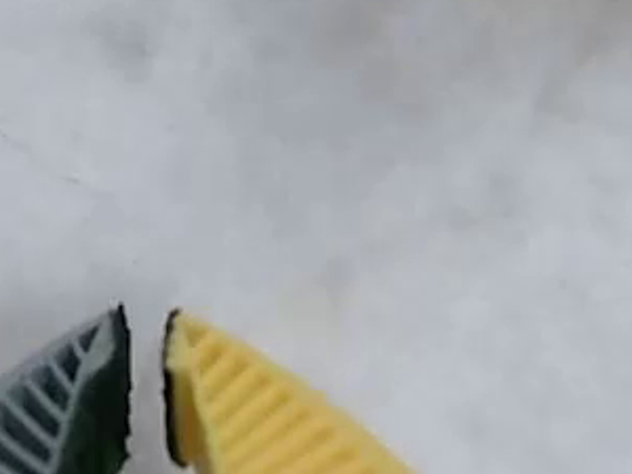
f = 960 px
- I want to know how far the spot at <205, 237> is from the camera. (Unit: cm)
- Somewhere near 14.8 cm.
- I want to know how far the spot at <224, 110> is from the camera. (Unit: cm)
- Somewhere near 14.8 cm.
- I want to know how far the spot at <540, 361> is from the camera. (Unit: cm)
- Somewhere near 14.8 cm.
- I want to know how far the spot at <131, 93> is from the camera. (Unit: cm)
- Somewhere near 14.8 cm.
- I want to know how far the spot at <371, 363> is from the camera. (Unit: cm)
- Somewhere near 14.7 cm.
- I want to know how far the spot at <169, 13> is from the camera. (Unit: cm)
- Somewhere near 14.9 cm.
